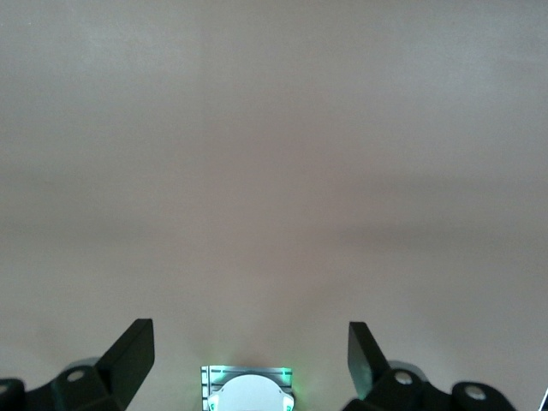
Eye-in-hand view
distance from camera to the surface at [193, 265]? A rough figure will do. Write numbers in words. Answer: Six hundred twenty-nine millimetres
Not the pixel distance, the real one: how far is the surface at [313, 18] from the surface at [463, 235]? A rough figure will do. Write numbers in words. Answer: Four hundred sixty-three millimetres
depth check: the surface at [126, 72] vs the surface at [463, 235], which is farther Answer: The surface at [463, 235]
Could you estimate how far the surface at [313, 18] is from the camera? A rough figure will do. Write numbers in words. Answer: Five hundred one millimetres
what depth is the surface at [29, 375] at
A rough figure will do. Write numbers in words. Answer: Seven hundred eight millimetres
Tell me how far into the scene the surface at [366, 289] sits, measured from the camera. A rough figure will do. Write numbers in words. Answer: Six hundred forty-eight millimetres
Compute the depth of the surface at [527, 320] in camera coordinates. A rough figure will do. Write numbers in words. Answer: Six hundred seventy-two millimetres
